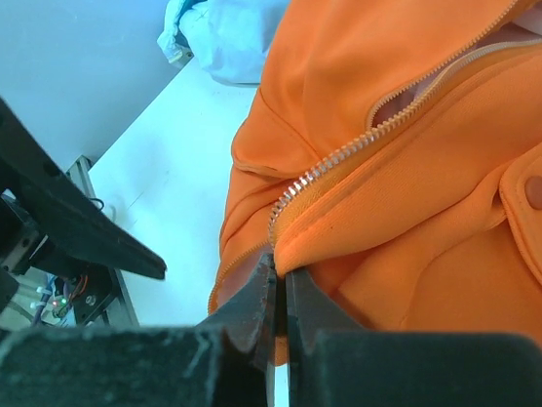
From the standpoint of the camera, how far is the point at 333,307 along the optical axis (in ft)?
0.297

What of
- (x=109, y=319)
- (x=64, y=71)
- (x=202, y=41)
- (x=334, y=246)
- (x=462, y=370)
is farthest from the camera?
(x=64, y=71)

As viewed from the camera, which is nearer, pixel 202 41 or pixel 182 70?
pixel 202 41

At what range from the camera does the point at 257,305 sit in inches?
3.58

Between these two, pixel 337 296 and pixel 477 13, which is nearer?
pixel 337 296

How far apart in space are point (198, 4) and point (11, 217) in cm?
51.9

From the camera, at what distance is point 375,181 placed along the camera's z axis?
0.424ft

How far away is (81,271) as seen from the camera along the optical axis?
514mm

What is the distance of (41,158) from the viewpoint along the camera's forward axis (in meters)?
0.193

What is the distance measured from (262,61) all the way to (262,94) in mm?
104

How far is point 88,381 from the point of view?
32mm

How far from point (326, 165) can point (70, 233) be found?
15.6cm

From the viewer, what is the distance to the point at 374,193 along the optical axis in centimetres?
12.8

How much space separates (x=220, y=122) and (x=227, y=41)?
0.103 metres

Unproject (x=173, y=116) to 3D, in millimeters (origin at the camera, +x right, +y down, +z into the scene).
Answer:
(-158, -140, 626)

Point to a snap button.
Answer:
[537,189]

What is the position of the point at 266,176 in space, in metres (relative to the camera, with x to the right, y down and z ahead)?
(-0.004, -0.025, 0.350)

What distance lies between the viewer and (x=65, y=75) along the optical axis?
68.9 centimetres
